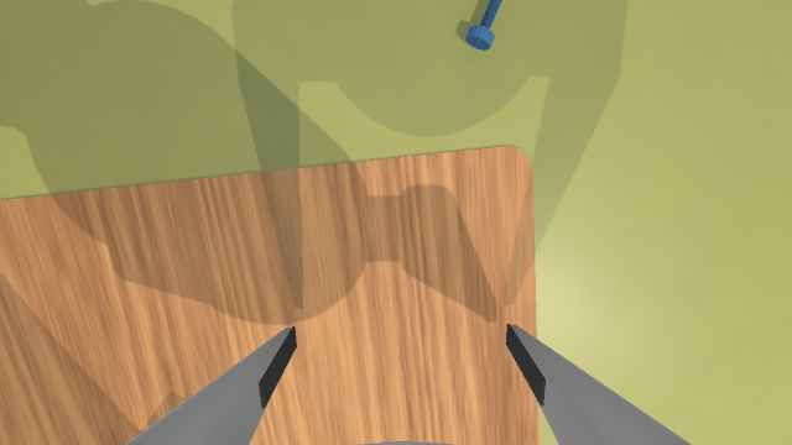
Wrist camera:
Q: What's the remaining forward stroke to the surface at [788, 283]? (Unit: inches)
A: about 0.4 in
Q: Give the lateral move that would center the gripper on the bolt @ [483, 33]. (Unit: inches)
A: 1.1 in right
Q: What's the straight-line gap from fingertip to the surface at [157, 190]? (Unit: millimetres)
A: about 115 mm
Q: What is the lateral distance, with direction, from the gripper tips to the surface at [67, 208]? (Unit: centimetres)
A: 13.7 cm left
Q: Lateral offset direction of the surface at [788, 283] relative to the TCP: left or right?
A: right
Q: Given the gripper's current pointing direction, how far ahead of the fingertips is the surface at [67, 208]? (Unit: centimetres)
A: about 1.1 cm
